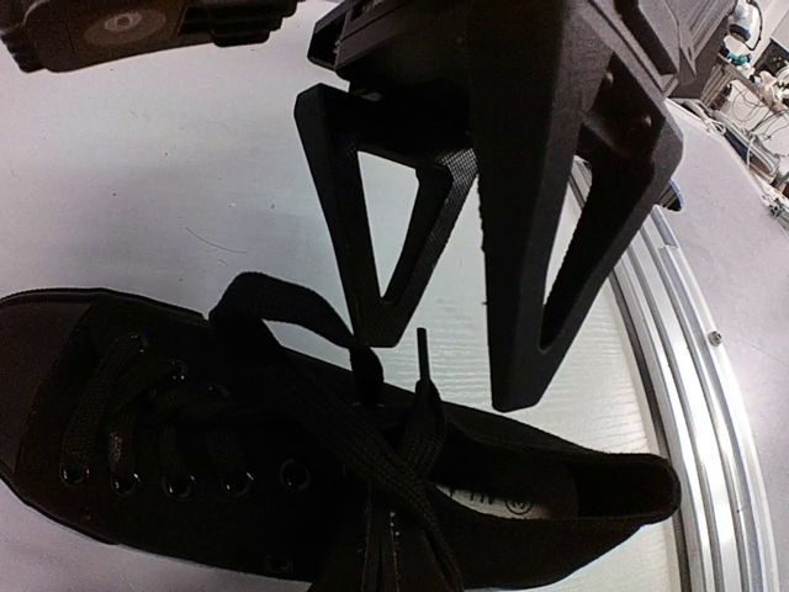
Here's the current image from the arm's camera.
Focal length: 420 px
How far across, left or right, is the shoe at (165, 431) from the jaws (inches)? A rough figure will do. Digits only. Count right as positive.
-2
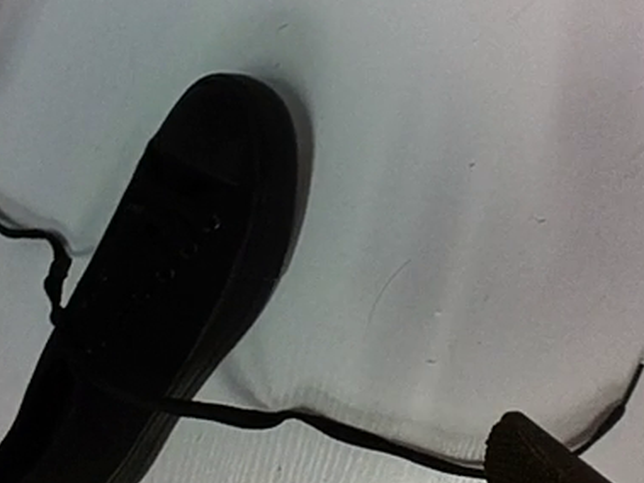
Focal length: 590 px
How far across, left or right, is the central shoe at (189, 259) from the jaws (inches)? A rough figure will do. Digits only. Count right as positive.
-1
